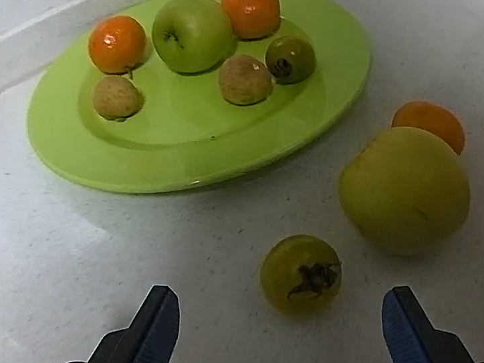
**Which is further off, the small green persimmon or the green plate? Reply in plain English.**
The green plate is further away.

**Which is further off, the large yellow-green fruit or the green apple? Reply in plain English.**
The green apple is further away.

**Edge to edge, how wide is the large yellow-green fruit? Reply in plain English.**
4.8 centimetres wide.

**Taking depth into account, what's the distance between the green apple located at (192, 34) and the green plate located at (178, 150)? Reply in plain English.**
Around 7.5 centimetres, point to point.

